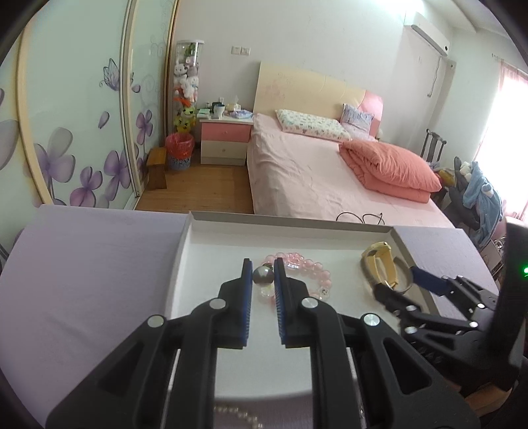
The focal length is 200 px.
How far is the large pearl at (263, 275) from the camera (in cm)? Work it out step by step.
Actual size ≈ 1.4 cm
Opposite edges: (262, 265), (264, 286)
Apparent size = √((264 − 262)² + (286 − 265)²) = 21 px
Distance from the camera = focal length × actual size / apparent size = 200 × 1.4 / 21 = 13.3 cm
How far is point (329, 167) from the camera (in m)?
1.224
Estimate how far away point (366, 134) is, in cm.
186.6
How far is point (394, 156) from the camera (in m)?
1.062
